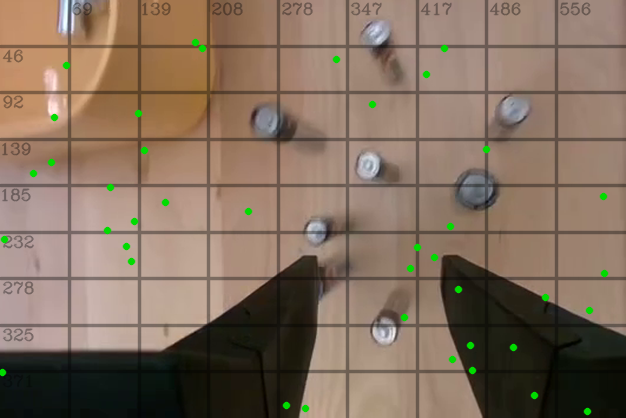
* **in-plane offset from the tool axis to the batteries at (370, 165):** left 0 inches, up 1 inch
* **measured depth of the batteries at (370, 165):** 5 inches
